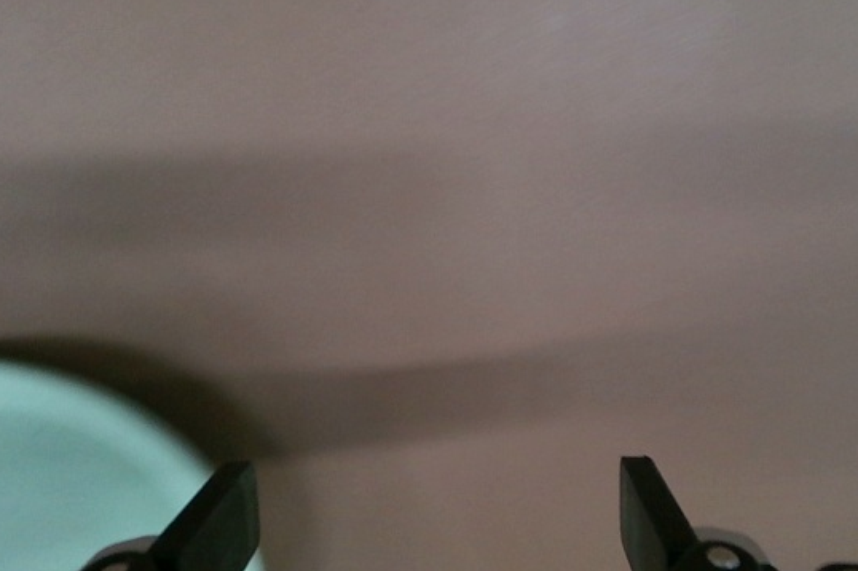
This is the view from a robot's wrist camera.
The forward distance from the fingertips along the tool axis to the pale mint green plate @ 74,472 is 6 cm.
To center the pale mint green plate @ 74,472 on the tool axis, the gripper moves 14 cm to the left and 3 cm down.
